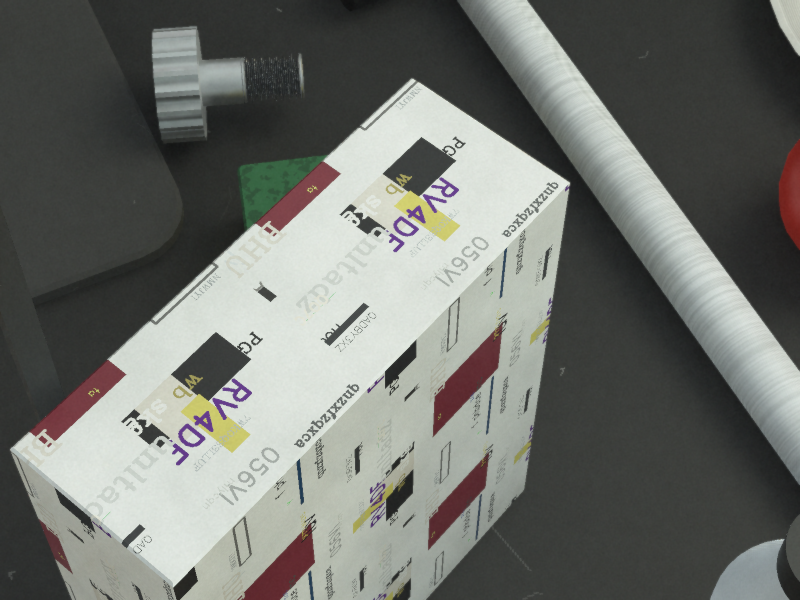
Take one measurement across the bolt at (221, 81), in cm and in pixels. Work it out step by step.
Actual size ≈ 6.3 cm
Opposite edges: (155, 86), (302, 75)
Size in pixels = sqrt((302 - 155)^2 + (86 - 75)^2) = 147 px
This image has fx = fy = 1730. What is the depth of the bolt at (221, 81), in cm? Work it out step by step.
Distance from the camera = focal length * actual size / size in pixels = 1730 * 6.3 / 147 = 74.1 cm
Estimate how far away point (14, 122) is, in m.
0.740
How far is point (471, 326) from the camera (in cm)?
49.3
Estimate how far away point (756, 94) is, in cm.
76.2
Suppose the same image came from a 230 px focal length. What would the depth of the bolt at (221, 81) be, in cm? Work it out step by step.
Distance from the camera = focal length * actual size / size in pixels = 230 * 6.3 / 147 = 9.9 cm
